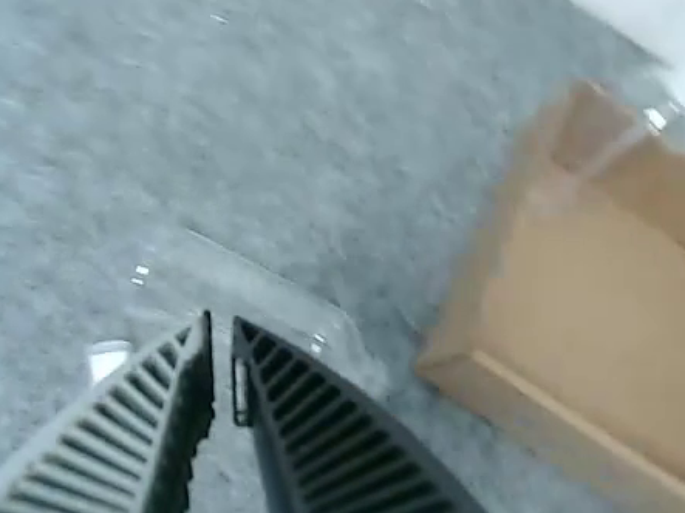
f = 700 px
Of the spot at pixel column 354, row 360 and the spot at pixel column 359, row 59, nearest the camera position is the spot at pixel column 354, row 360.
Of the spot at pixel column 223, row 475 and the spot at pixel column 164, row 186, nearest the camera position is the spot at pixel column 223, row 475.
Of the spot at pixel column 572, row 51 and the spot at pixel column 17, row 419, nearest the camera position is the spot at pixel column 17, row 419.
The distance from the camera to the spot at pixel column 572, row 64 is 42.5 centimetres.
